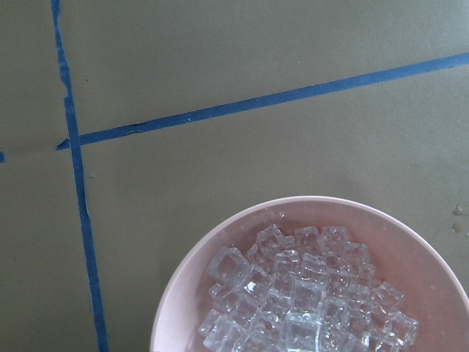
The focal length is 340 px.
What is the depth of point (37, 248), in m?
0.33
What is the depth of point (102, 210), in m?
0.32
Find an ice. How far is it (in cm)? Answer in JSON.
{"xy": [229, 263], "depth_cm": 27.0}
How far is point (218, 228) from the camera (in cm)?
21.7
